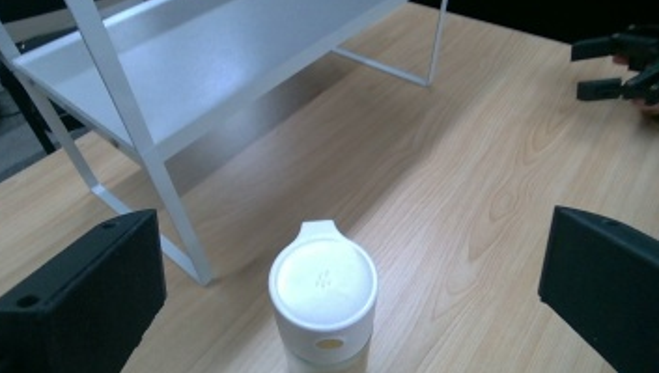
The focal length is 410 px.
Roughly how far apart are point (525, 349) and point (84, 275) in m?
0.403

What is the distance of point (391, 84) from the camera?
69.8 cm

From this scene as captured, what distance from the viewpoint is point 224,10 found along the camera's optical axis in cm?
40.4

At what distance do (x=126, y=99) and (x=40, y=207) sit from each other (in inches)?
13.92

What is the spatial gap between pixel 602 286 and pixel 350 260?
204mm

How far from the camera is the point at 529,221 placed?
18.99 inches

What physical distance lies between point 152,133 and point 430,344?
11.86 inches

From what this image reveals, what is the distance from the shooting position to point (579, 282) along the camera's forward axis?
0.283ft

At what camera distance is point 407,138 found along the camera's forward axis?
1.943 feet

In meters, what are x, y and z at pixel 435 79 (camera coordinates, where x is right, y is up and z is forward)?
(0.181, 0.183, 0.709)

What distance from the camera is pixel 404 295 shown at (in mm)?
413

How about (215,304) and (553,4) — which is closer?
(215,304)

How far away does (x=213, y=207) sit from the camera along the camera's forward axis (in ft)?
1.635

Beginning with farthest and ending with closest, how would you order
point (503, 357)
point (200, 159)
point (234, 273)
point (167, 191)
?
point (200, 159), point (234, 273), point (503, 357), point (167, 191)

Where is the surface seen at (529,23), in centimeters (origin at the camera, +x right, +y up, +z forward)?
(61.7, 50.6, 129.9)

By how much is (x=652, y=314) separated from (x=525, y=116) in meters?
0.620

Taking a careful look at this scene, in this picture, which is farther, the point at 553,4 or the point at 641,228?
the point at 553,4

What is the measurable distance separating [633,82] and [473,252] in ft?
1.065

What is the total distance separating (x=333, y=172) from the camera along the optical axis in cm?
54.4

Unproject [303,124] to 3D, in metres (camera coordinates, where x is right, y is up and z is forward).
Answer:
(-0.041, 0.095, 0.620)

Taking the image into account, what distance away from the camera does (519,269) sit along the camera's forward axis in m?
0.435

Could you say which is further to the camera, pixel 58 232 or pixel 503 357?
pixel 58 232

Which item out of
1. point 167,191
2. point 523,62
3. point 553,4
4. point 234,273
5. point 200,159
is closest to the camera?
point 167,191
